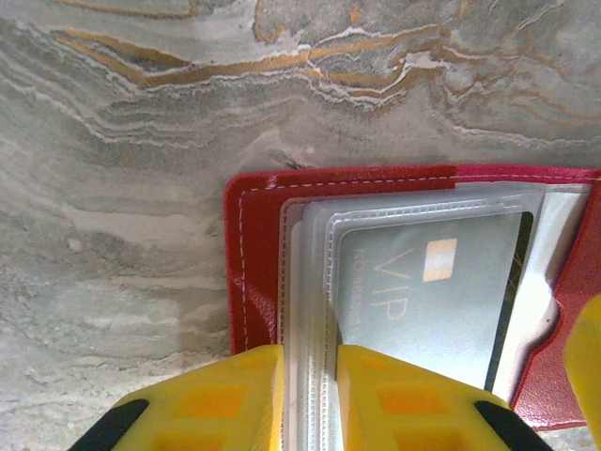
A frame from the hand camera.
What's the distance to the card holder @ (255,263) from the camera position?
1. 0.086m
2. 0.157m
1.
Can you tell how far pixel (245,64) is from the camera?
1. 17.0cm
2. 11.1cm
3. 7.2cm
3.
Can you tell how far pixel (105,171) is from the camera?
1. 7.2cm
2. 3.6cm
1.
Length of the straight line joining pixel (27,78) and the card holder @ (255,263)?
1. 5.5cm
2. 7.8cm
1.
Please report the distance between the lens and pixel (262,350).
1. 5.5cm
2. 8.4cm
2.
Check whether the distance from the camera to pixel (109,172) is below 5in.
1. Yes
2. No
1.
